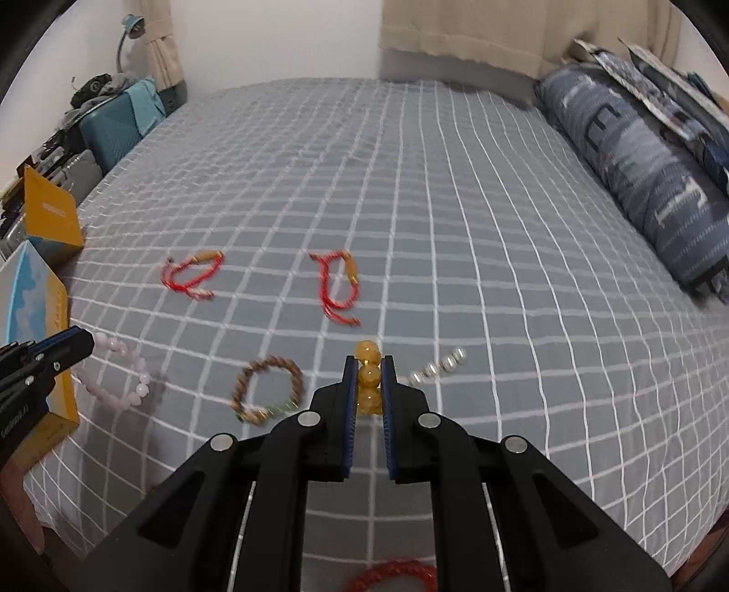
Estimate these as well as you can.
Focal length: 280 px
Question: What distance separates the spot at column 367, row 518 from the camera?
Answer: 5.9 inches

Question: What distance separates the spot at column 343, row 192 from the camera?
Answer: 15.8 inches

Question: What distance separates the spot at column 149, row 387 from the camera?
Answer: 7.6 inches

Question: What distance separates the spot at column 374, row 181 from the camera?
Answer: 16.8 inches

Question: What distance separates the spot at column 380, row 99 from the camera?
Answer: 27.3 inches

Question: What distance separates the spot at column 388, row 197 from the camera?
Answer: 15.6 inches

